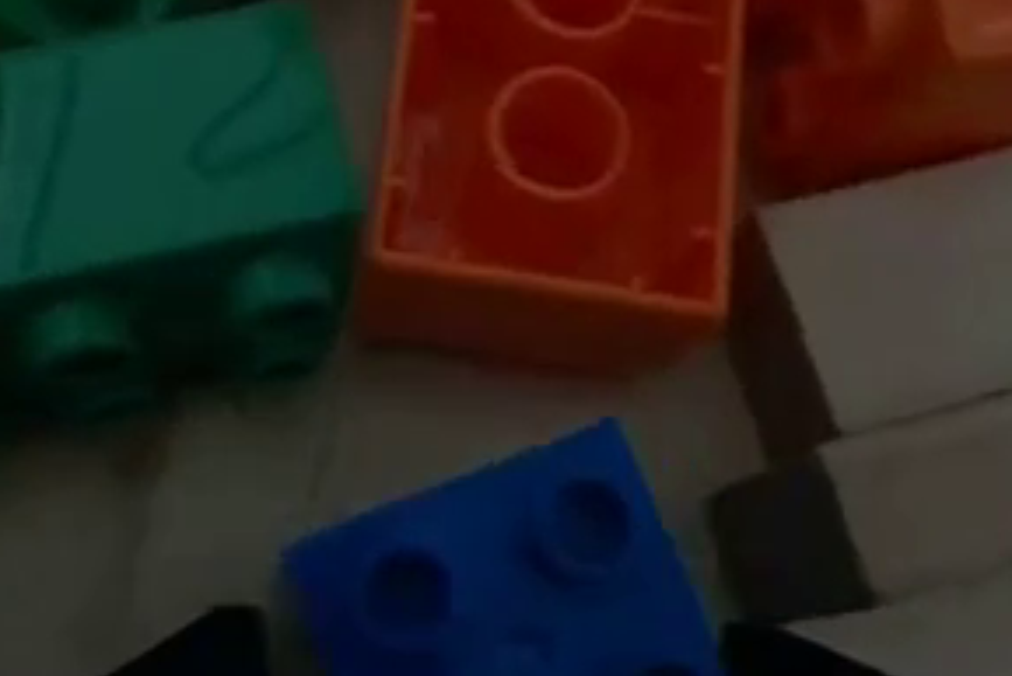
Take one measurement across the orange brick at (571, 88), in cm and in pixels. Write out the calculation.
Real size ~ 3.0 cm
Edges: (401, 67), (738, 109)
Apparent size = sqrt((738 - 401)**2 + (109 - 67)**2) = 340 px
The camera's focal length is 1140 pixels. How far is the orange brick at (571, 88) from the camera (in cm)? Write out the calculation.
Distance = focal length * real size / apparent size = 1140 * 3.0 / 340 = 10.1 cm
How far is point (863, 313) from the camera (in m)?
0.106
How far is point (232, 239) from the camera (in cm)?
8.5
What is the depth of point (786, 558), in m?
0.106
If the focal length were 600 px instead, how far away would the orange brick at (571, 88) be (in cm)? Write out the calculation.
Distance = focal length * real size / apparent size = 600 * 3.0 / 340 = 5.3 cm
